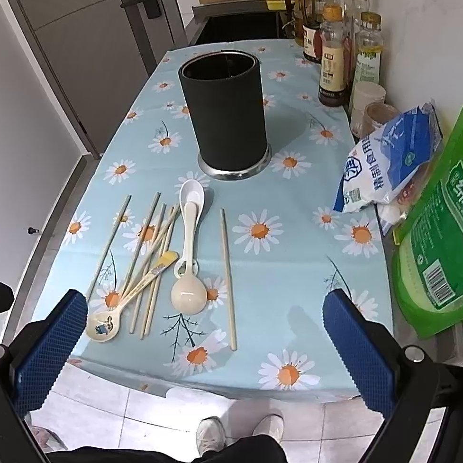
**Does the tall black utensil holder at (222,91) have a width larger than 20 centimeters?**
nope

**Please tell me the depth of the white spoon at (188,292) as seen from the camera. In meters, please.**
Maybe 0.324 meters.

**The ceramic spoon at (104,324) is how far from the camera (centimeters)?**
About 33.1 centimeters.

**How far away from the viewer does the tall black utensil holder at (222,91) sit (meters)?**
Depth: 0.329 meters.

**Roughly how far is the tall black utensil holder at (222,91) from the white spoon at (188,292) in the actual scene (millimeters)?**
About 240 millimeters, straight-line.

